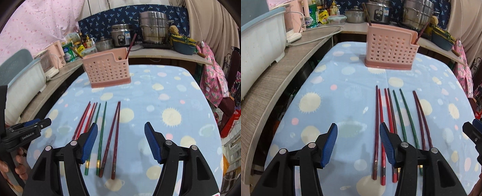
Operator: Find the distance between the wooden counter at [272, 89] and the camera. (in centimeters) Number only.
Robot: 18.9
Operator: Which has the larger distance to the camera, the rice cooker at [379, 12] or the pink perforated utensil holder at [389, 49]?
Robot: rice cooker
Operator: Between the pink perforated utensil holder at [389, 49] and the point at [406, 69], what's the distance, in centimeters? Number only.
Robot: 11.2
